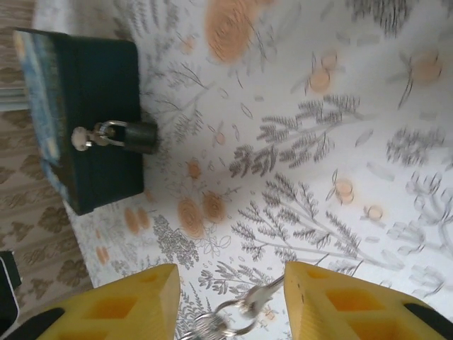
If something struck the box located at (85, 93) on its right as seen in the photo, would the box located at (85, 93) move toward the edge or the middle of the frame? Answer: the edge
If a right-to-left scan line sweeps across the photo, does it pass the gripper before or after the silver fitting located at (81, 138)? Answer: before
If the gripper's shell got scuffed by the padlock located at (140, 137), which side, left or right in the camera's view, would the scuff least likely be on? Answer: right
